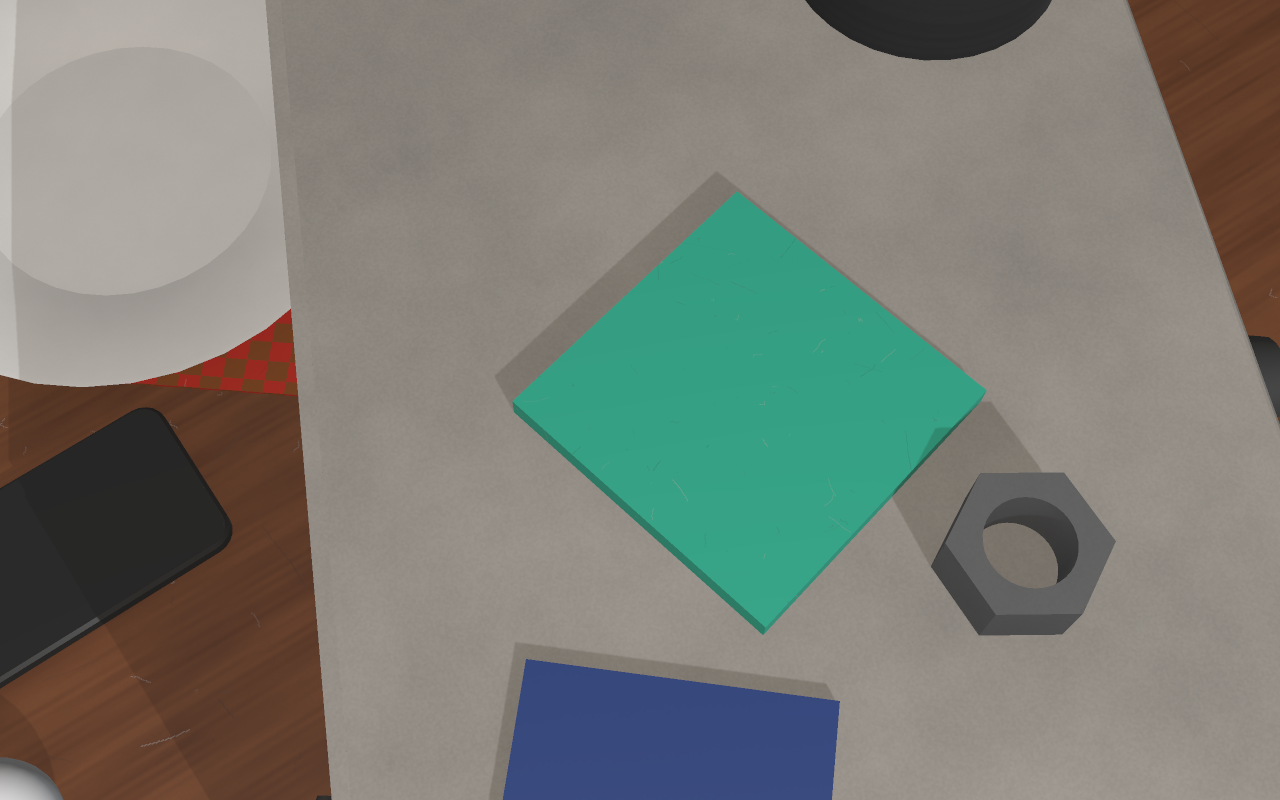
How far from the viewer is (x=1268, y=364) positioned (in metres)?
0.432

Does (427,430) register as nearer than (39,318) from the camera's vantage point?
Yes

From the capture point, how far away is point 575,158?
1.277 ft

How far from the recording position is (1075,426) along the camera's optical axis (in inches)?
14.23

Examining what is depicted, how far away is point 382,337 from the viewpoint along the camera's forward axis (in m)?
0.368

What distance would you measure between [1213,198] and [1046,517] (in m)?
0.408

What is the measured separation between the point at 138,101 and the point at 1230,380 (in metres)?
0.516

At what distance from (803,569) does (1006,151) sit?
12.7 cm

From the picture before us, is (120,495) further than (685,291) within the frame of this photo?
Yes

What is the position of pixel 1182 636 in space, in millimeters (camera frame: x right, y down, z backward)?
(120, 52, -341)

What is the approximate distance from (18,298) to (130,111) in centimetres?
10.4

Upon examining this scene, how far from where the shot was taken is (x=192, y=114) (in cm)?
69.9

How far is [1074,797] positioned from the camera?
1.072 feet

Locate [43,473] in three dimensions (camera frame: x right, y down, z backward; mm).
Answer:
(-242, 30, -626)

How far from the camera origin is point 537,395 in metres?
0.356

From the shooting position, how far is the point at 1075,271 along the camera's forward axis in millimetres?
378

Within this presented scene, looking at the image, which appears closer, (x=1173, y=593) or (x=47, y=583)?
(x=1173, y=593)
